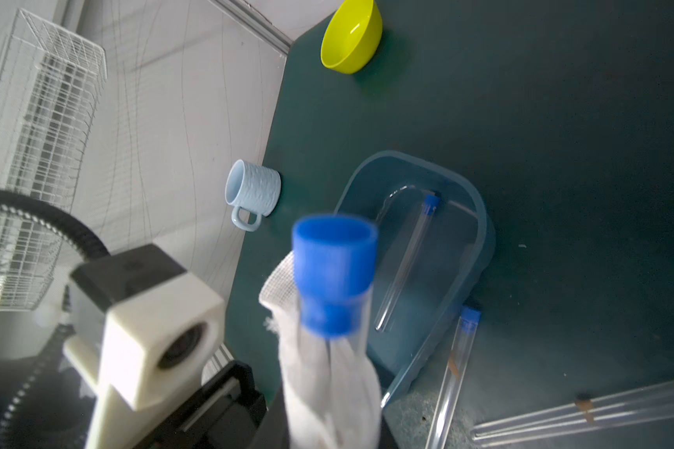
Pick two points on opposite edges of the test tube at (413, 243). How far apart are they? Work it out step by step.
Real span ≈ 16.3 cm
Edge pixels: (377, 331), (434, 194)
Span in the image = sqrt((434 - 377)^2 + (331 - 194)^2) = 148 px
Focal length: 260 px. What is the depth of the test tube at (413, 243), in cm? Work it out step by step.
Depth = focal length * real span / span in the image = 260 * 16.3 / 148 = 28.6 cm
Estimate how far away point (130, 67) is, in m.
0.51
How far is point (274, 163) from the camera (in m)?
0.62
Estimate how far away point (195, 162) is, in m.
0.60
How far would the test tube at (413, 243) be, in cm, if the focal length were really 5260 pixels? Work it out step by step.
Depth = focal length * real span / span in the image = 5260 * 16.3 / 148 = 579.3 cm
